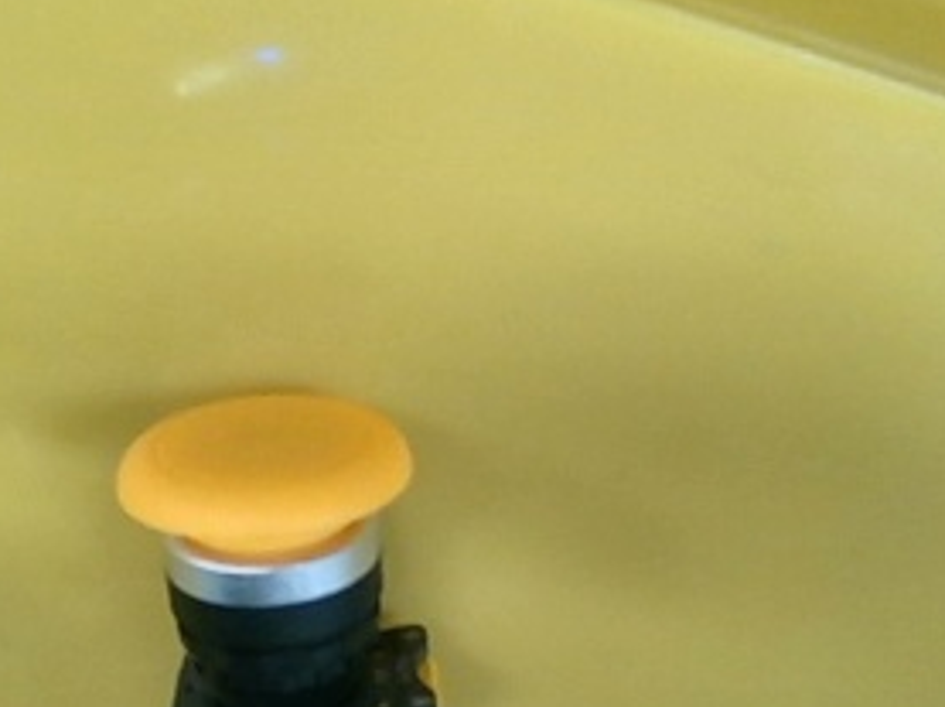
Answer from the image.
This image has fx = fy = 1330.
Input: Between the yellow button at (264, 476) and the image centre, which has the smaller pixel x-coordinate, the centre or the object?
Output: The object
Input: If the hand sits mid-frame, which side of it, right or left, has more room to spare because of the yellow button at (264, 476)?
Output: Right
